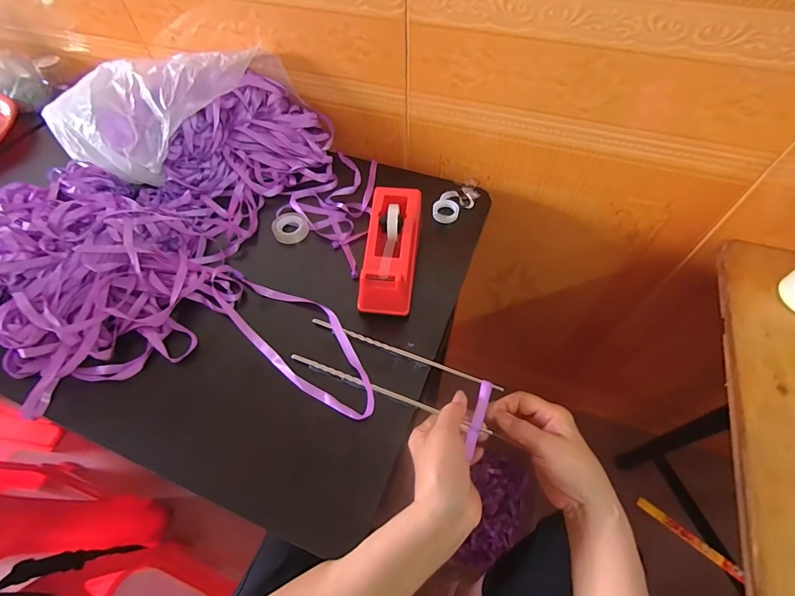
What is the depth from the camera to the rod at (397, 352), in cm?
42.8
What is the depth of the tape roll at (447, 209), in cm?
54.8
